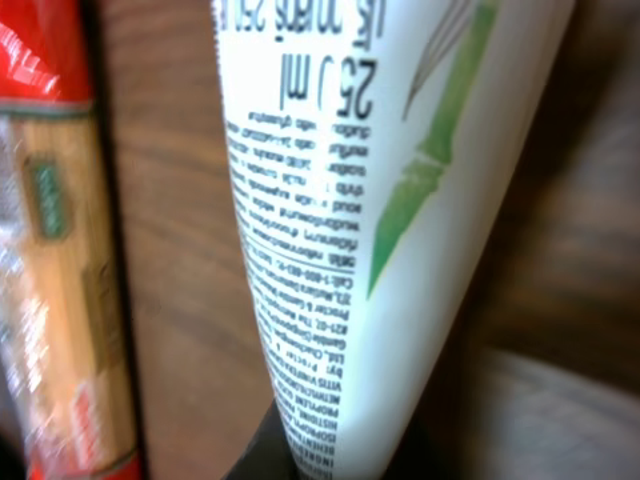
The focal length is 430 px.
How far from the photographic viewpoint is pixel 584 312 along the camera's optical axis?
0.276ft

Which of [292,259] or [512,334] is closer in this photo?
[292,259]

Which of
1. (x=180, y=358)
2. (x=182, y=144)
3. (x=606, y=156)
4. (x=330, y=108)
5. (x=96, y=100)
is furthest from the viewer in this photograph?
(x=180, y=358)

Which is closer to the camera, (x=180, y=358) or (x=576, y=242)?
(x=576, y=242)

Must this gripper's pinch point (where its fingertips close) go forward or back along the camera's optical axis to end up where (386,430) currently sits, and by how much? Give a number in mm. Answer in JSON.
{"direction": "back", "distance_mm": 31}

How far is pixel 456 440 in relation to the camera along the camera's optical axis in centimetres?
11.2

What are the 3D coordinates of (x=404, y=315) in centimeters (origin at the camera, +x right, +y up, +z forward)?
(1.1, -0.9, 5.4)

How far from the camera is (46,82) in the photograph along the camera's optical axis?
0.497 ft

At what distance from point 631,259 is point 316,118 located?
67 mm

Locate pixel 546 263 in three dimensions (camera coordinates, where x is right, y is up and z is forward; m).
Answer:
(0.046, -0.005, 0.086)

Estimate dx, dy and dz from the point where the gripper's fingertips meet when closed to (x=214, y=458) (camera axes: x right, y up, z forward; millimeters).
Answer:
(-53, -65, 105)

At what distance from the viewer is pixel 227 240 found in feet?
0.491

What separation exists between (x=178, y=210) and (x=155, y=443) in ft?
0.476

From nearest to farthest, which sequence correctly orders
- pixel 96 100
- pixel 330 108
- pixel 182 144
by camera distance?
pixel 330 108 → pixel 182 144 → pixel 96 100

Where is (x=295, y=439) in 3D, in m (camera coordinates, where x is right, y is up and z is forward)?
(-0.004, -0.029, 0.063)

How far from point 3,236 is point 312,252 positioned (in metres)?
0.169

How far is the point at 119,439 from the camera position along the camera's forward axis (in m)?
0.229

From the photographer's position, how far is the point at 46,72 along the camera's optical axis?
0.150 metres

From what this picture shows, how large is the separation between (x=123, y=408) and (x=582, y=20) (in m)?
0.244

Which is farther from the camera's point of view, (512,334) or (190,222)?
(190,222)

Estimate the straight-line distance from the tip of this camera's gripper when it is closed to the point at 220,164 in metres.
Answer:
0.083

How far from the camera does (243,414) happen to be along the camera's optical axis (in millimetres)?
174

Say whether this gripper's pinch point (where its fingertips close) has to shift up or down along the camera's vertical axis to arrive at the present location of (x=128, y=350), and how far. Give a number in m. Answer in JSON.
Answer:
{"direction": "down", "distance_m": 0.021}

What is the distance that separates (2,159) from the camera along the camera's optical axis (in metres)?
0.158

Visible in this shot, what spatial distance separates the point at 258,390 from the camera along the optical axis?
0.163 meters

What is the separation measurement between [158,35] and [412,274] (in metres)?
0.132
